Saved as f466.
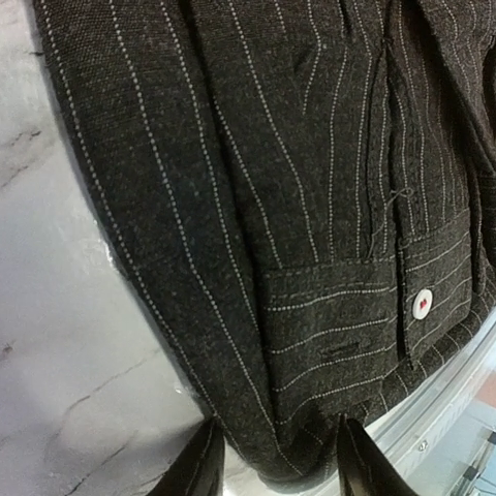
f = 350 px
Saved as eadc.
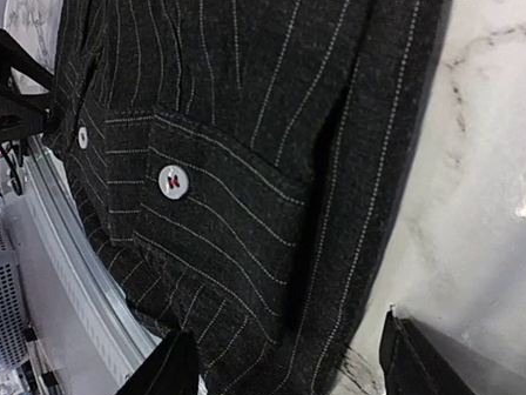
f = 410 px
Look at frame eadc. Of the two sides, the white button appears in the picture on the left.
